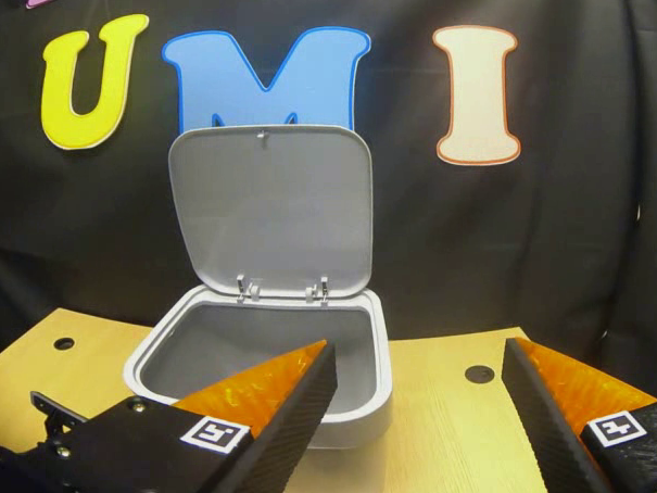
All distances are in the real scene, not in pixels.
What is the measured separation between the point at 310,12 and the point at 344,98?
0.189 meters

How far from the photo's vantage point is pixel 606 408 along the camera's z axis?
68 millimetres

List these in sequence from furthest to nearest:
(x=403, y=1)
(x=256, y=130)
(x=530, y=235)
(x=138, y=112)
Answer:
(x=530, y=235) > (x=138, y=112) > (x=403, y=1) > (x=256, y=130)

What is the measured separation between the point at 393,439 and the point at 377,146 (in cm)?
52.0

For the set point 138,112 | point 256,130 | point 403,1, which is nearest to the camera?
point 256,130

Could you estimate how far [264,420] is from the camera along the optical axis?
0.311ft

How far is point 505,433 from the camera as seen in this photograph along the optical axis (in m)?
0.387

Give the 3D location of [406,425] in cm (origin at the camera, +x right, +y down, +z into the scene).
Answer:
(9.3, 30.7, 44.7)

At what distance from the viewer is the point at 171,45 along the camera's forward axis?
473mm

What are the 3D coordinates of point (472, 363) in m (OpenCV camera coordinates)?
(0.244, 0.249, 0.559)

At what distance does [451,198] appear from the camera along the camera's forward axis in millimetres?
577

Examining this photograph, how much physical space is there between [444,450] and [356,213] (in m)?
0.381

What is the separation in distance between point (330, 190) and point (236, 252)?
13.2 cm

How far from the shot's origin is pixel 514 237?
0.600 m

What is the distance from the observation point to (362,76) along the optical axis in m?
0.500

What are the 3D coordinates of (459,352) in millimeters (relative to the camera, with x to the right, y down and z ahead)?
(233, 235, 597)

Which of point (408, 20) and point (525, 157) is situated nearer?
point (408, 20)

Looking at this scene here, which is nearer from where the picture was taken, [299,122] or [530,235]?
[299,122]

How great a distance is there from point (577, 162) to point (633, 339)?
493 millimetres

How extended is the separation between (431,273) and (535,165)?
1.017ft

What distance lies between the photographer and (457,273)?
24.75 inches

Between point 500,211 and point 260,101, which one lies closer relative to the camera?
point 260,101

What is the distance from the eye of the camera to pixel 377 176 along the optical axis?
0.565 metres
